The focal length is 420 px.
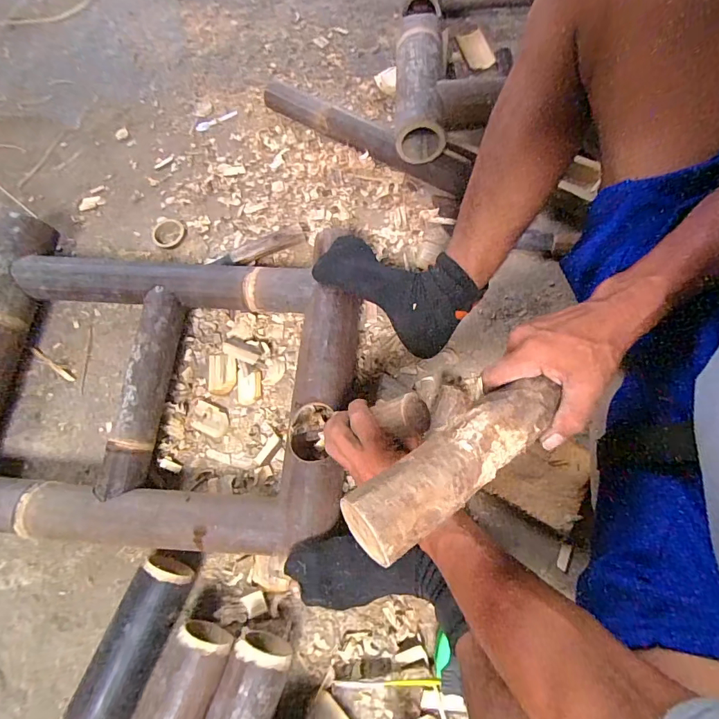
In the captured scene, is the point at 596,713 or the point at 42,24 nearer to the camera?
the point at 596,713

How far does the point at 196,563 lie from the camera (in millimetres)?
559

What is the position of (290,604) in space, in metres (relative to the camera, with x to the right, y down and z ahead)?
(-0.089, 0.315, 0.539)

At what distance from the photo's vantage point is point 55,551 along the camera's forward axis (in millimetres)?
567

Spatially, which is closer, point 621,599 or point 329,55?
point 621,599

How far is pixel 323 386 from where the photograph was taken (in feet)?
1.826

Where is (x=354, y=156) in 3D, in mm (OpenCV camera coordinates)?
(-9, -367, 756)

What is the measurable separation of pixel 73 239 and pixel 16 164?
8.58 inches

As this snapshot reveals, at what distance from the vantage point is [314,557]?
47.4 centimetres

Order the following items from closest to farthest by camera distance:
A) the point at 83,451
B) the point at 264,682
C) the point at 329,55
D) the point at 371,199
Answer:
the point at 264,682 → the point at 83,451 → the point at 371,199 → the point at 329,55

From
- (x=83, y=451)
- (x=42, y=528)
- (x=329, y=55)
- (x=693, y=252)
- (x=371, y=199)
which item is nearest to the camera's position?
(x=693, y=252)

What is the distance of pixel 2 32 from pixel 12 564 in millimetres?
1076

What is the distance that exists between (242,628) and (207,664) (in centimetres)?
7.0

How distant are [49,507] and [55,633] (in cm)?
17.0

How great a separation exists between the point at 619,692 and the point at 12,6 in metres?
1.487

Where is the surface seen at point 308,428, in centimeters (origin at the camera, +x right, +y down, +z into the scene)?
(-7.3, 9.9, 60.0)

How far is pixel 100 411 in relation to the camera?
631mm

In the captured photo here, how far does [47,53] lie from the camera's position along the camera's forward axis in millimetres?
876

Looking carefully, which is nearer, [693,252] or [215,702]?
[693,252]

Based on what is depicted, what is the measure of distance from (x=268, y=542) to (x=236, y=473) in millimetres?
127

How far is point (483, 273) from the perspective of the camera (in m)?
0.540

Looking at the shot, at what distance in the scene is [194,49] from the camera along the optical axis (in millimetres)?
869

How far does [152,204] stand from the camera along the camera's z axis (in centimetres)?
75.9
